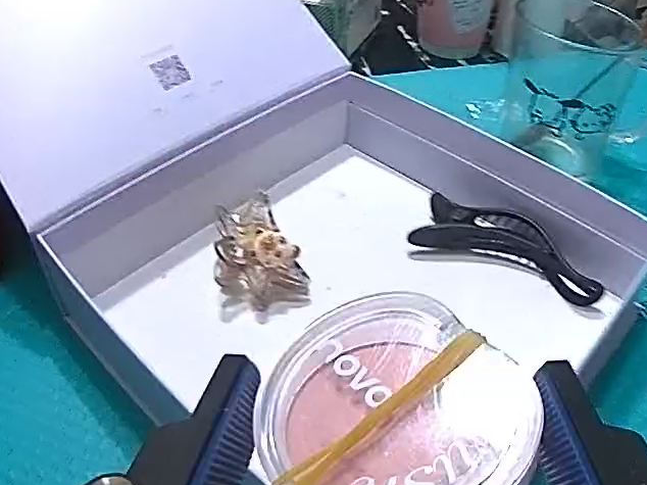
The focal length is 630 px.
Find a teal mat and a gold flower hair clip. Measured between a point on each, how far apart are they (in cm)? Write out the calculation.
Teal mat: pixel (66, 436), depth ≈ 24.5 cm
Gold flower hair clip: pixel (262, 257), depth ≈ 30.2 cm
Offset in the image plane ≈ 11.7 cm
Depth offset = 30.2 - 24.5 = 5.7 cm
Straight-line distance = √(offset in the image plane² + depth offset²) = √(11.7² + 5.7²) = 13.0 cm
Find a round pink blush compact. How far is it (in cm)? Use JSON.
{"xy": [383, 436], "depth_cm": 10.4}
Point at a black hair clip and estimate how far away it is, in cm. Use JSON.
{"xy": [505, 247], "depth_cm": 34.6}
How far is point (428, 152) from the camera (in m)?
0.383
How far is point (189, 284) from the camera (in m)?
0.319
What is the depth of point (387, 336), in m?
0.121
